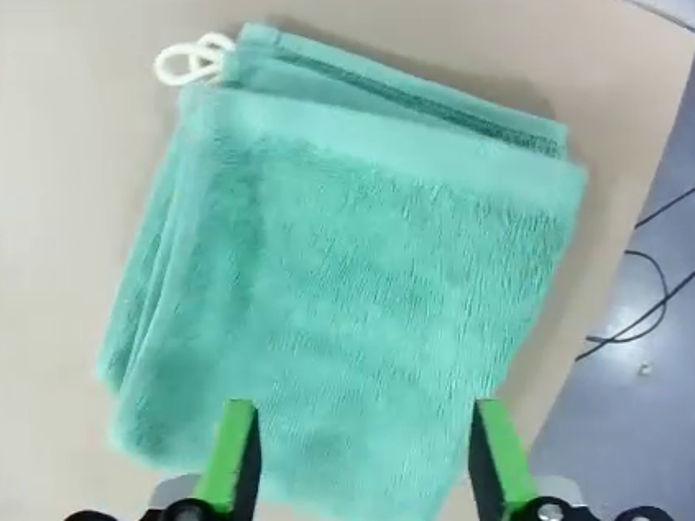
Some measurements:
The depth gap between the towel at column 349, row 281 and the farther pixel column 653, row 329 is 848 mm.
The photo places pixel column 469, row 63 at a depth of 255 mm.
Pixel column 511, row 199 and the towel at column 349, row 281 sit about 76 mm from each other.
The z-distance from the camera to pixel column 347, row 160 is 235 mm.
Between pixel column 511, row 199 and pixel column 584, row 428, the lens is nearest to pixel column 511, row 199.
Pixel column 253, row 318 sits 260 mm from the camera.
